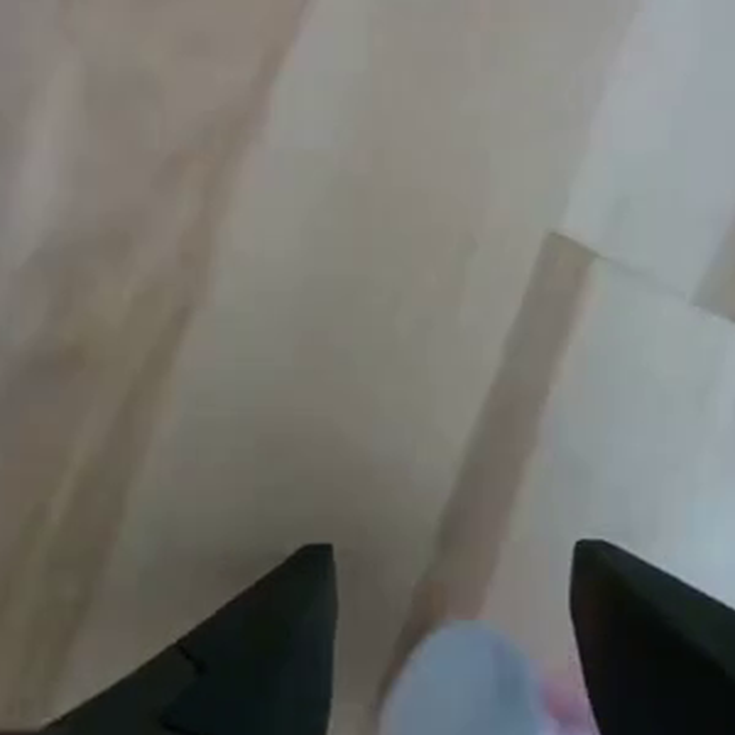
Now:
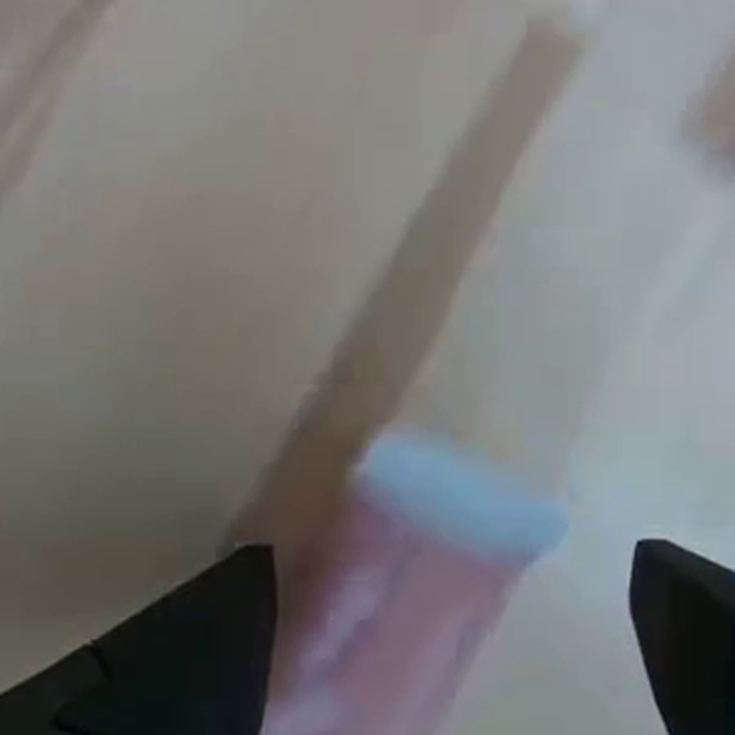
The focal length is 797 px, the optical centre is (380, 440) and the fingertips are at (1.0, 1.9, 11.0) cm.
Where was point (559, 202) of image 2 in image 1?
[600, 391]
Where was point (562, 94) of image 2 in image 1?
[586, 297]
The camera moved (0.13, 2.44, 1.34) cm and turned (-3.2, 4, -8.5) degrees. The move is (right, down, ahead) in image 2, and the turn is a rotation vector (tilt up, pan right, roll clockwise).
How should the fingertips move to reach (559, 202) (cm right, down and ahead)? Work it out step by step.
In image 1: (600, 391)
Lens distortion: small
With the camera's turn undone = (600, 391) rotated by (3.2, -4, 8.5) degrees = (550, 376)
Shift in y = 376 - 202 = 174 px
Pixels from centre = 376 - 440 = -64 px
Depth = (focal length × move down - pixels from centre × move ahead) / shift = (797 × 2.44 - (-64) × 1.34) / 174 = (1944.68 - (-85.76)) / 174 = 2030.44 / 174 = 11.7 cm
Right of the camera = (x - centre x) × depth / focal length = (559 - 380) × 11.7 / 797 = 2.6 cm
Down from the camera = (y - centre y) × depth / focal length = (202 - 440) × 11.7 / 797 = -3.5 cm
From the fingertips = (right, down, depth) - fingertips = (2.6, -3.5, 11.7) - (1.0, 1.9, 11.0) = (1.6, -5.4, 0.7) cm
Would closing now pinch that exact spot? no
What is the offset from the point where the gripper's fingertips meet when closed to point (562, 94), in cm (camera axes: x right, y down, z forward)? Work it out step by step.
In image 1: (586, 297)
Lens distortion: small
With the camera's turn undone = (586, 297) rotated by (3.2, -4, 8.5) degrees = (552, 281)
Shift in y = 281 - 94 = 187 px
Pixels from centre = 281 - 440 = -159 px
Depth = (focal length × move down - pixels from centre × move ahead) / shift = (797 × 2.44 - (-159) × 1.34) / 187 = (1944.68 - (-213.06)) / 187 = 2157.74 / 187 = 11.5 cm
Right of the camera = (x - centre x) × depth / focal length = (562 - 380) × 11.5 / 797 = 2.6 cm
Down from the camera = (y - centre y) × depth / focal length = (94 - 440) × 11.5 / 797 = -5.0 cm
From the fingertips = (right, down, depth) - fingertips = (2.6, -5.0, 11.5) - (1.0, 1.9, 11.0) = (1.6, -6.9, 0.5) cm
Would closing now pinch that exact spot? no
